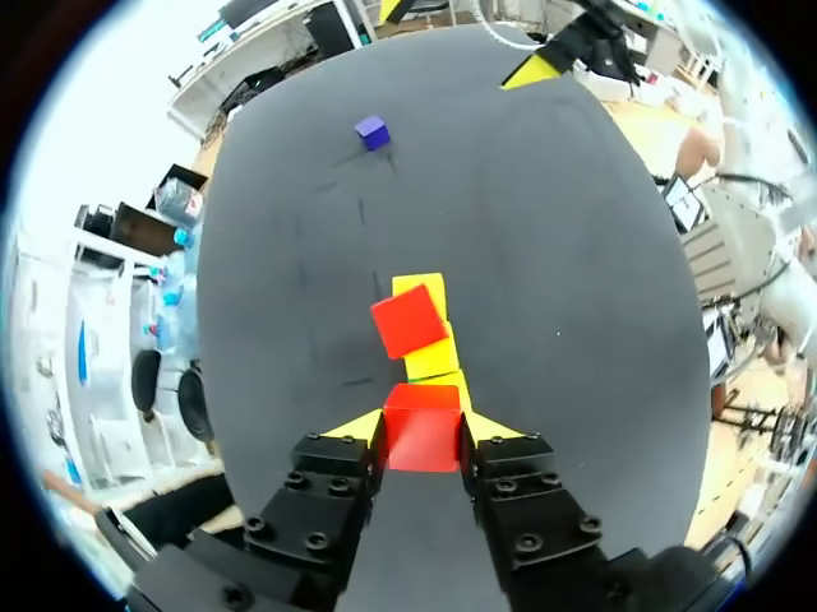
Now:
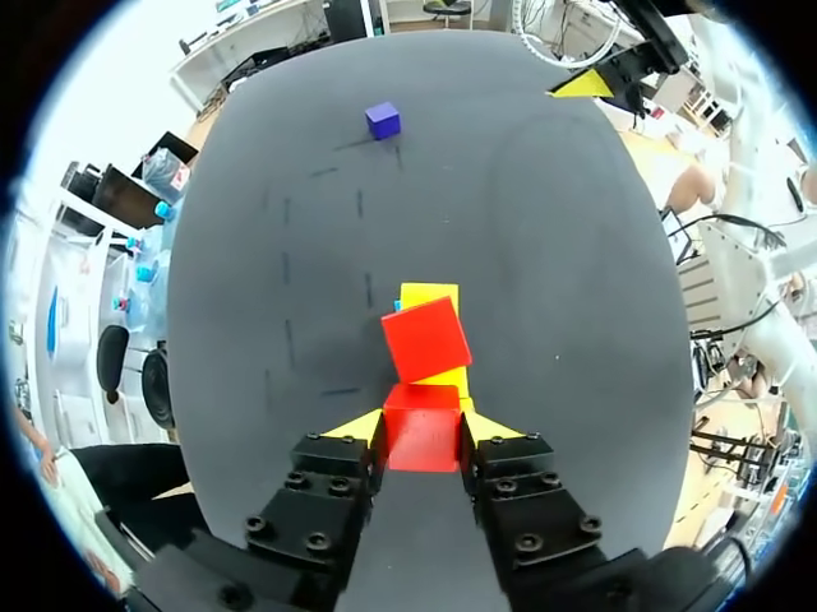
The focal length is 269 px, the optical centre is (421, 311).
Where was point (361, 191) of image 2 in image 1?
[361, 200]
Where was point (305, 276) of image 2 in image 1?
[319, 282]
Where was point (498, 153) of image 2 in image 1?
[484, 146]
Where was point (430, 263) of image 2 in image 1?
[429, 257]
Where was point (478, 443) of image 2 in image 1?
on the gripper
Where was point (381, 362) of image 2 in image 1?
hidden
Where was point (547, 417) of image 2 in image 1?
[553, 393]
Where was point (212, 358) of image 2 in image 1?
[243, 365]
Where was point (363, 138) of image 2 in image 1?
[357, 151]
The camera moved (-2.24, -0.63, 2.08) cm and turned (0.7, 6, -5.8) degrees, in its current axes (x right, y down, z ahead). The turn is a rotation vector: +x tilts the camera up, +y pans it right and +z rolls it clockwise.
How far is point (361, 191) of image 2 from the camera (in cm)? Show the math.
Same point in image 1: (361, 200)
Lens distortion: too large to triangulate
Depth by eye ≈ 25.3 cm
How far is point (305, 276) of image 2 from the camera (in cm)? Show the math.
Same point in image 1: (319, 282)
Lens distortion: too large to triangulate
Depth by eye ≈ 24.0 cm
